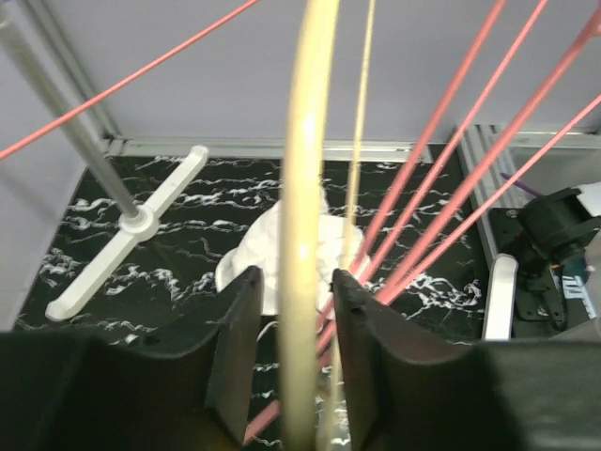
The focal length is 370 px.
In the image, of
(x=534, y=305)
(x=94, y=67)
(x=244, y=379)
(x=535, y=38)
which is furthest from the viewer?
(x=94, y=67)

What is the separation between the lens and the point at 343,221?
1.936 feet

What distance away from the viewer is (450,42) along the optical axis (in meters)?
0.608

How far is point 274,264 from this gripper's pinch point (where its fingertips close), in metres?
0.404

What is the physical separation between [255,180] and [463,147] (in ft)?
1.364

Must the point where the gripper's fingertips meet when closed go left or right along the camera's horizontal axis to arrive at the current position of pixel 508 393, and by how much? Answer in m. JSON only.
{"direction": "right", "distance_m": 0.024}

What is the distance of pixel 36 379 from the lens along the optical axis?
0.103 ft

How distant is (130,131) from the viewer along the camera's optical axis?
31.17 inches

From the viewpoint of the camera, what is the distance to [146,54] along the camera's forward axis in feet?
2.103

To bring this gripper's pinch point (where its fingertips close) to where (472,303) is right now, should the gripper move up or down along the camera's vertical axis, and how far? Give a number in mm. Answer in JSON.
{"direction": "down", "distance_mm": 93}

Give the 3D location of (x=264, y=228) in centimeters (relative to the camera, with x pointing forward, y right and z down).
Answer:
(57.9, -5.9, 0.0)

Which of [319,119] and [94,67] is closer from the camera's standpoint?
[319,119]

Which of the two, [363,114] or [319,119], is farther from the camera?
[363,114]

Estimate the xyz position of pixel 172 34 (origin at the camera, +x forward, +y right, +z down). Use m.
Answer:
(0.611, -0.218, -0.328)

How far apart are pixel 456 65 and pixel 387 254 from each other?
0.360 metres

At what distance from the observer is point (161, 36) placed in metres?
0.614

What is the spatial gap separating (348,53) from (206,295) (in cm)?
47.2

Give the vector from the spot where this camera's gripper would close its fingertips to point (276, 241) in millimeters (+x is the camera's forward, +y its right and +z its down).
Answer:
(435, -38, 0)

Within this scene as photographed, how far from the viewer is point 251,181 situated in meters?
0.679

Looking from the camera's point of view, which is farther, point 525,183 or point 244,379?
point 525,183

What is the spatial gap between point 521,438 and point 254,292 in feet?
0.359

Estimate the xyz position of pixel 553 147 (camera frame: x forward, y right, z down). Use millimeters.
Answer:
(725, 504, -162)

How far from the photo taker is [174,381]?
5.5cm

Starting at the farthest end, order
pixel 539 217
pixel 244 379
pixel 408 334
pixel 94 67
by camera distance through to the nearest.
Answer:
pixel 94 67
pixel 539 217
pixel 244 379
pixel 408 334

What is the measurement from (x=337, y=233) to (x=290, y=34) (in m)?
0.343

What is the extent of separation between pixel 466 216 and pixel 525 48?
0.303 meters

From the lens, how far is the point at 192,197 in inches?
25.97
